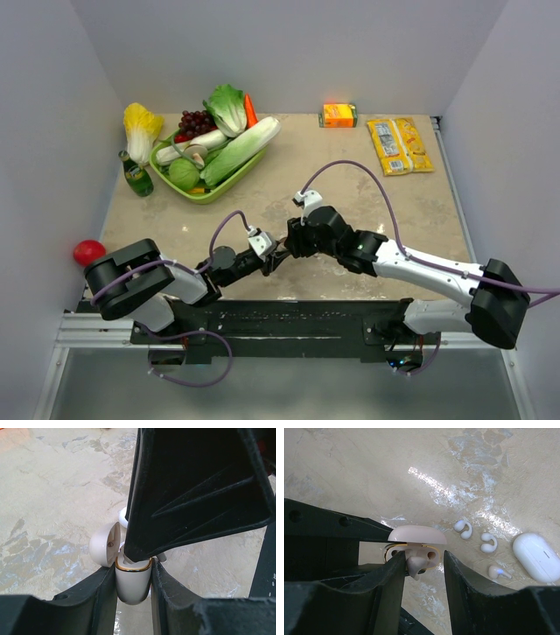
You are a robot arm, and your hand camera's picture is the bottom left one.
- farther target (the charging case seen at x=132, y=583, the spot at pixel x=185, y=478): The charging case seen at x=132, y=583.
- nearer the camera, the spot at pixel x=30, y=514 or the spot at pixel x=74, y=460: The spot at pixel x=30, y=514.
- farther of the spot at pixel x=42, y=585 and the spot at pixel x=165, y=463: The spot at pixel x=42, y=585.
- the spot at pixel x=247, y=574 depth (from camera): 24 cm.
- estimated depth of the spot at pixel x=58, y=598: 7 cm.
